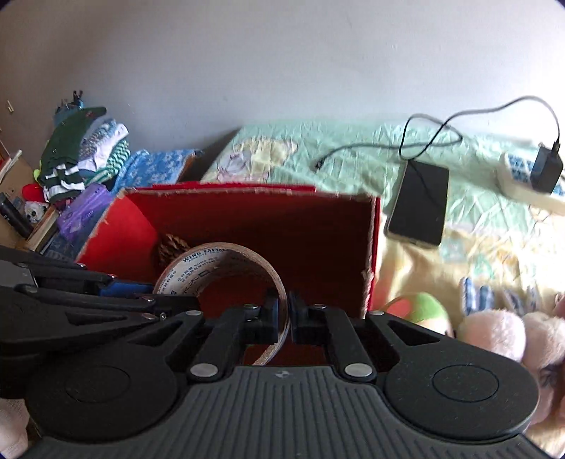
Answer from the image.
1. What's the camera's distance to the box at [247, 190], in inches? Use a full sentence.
Relative to the camera, the box at [247, 190] sits at a depth of 8.7 in.
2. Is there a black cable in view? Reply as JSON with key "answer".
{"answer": "yes"}
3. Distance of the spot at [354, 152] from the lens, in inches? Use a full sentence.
The camera sees the spot at [354, 152] at a depth of 17.4 in.
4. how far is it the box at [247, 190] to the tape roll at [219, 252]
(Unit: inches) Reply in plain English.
Straight-line distance, the box at [247, 190] to the tape roll at [219, 252]: 3.3 in.
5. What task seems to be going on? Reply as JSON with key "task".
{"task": "placing a roll of tape into an open box"}
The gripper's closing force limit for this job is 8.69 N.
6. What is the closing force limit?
The closing force limit is 8.69 N.
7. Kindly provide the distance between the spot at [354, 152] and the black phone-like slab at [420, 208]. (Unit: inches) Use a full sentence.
From the spot at [354, 152] to the black phone-like slab at [420, 208] it is 6.8 in.
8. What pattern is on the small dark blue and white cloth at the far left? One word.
Floral
